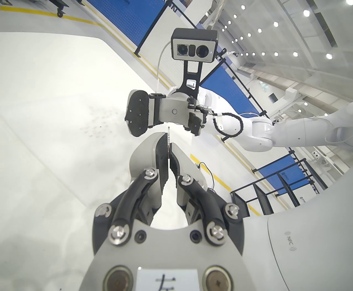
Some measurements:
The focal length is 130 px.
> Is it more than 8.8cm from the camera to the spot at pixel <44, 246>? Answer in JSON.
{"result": true}
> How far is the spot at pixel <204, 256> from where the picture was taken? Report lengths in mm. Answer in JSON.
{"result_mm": 56}
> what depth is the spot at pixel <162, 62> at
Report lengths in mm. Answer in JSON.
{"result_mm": 2671}
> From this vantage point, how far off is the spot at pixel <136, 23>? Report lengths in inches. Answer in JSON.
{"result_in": 91.5}
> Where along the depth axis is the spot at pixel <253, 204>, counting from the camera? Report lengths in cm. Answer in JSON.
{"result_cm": 275.8}
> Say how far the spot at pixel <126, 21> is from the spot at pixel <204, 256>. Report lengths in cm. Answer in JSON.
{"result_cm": 339.0}
